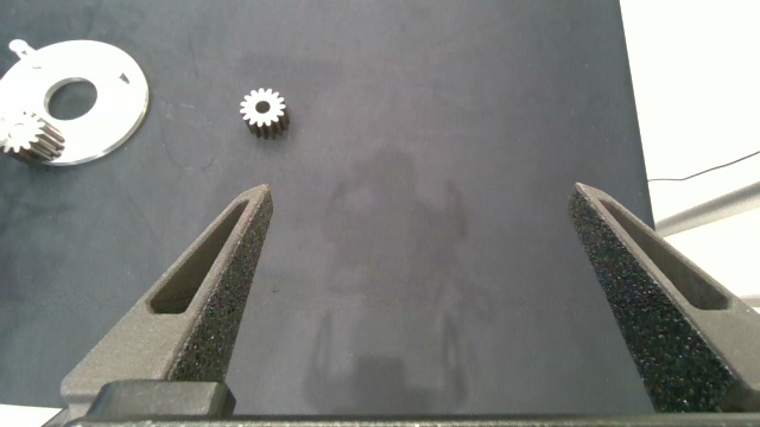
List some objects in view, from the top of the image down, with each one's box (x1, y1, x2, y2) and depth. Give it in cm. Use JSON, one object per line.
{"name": "silver metal disc", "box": [0, 40, 148, 166], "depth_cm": 38.2}
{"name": "small metal gear", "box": [240, 88, 289, 139], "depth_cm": 37.7}
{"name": "small metal gear", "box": [0, 111, 64, 162], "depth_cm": 33.4}

